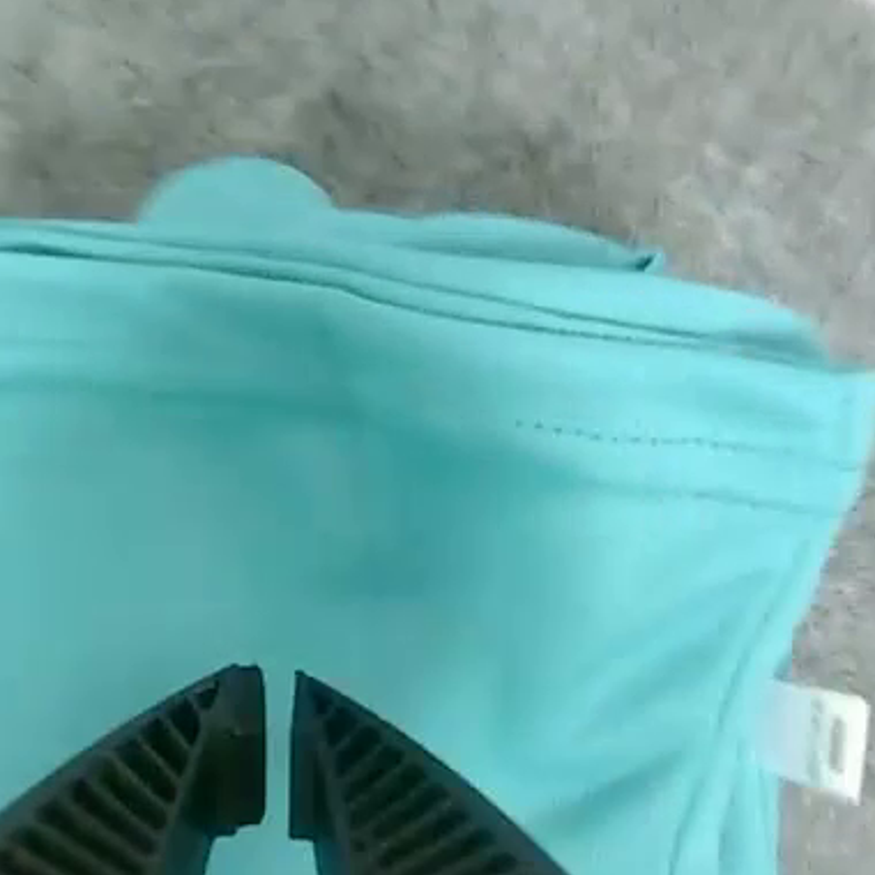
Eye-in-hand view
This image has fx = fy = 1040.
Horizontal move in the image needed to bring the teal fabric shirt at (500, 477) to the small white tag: right.
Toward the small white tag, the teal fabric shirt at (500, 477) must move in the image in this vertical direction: down.
